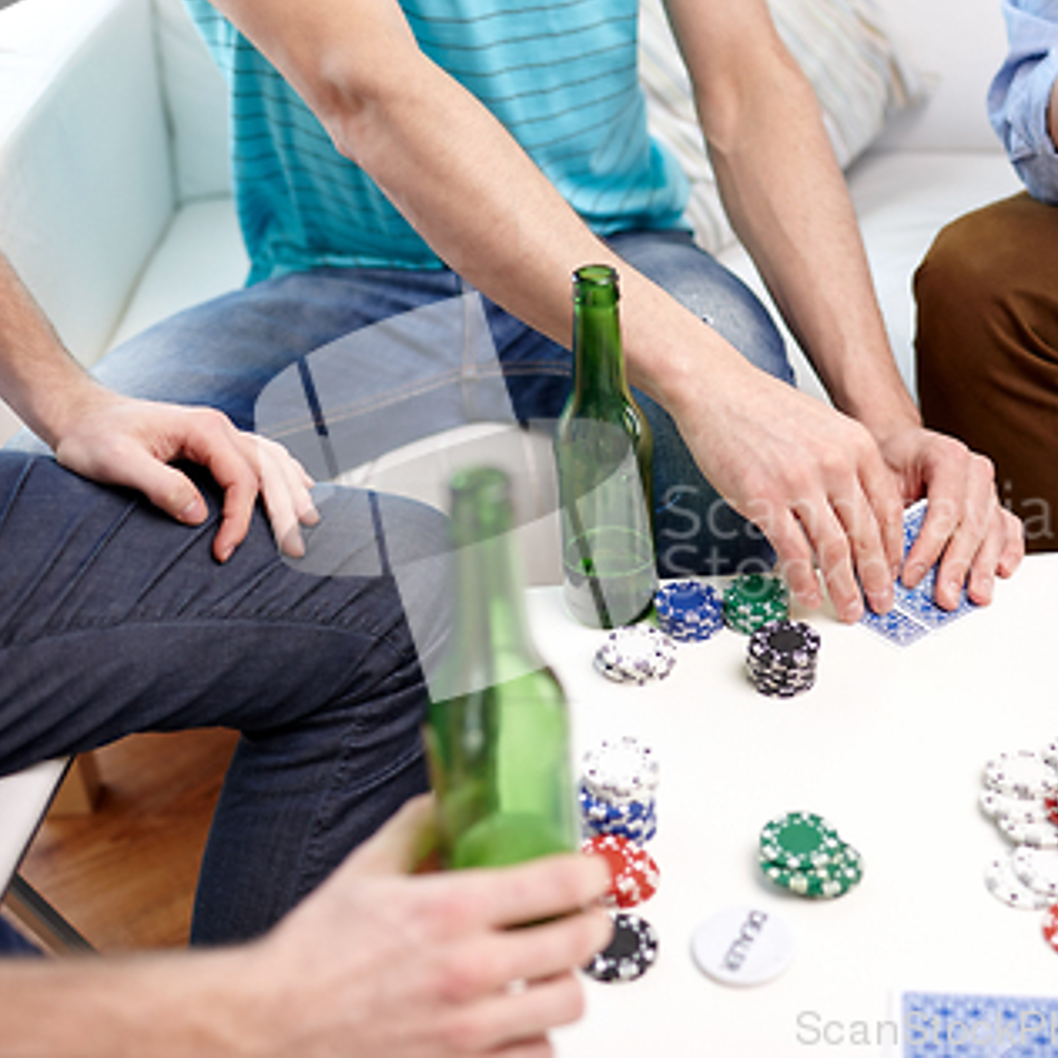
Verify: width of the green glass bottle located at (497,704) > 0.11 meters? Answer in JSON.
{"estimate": false}

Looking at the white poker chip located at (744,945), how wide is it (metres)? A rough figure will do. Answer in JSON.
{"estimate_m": 0.05}

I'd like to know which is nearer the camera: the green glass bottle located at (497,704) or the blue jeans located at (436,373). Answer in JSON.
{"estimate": "green glass bottle"}

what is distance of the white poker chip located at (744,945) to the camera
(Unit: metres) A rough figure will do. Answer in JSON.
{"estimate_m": 0.81}

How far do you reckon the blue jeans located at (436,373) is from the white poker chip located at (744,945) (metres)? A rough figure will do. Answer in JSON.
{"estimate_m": 0.54}

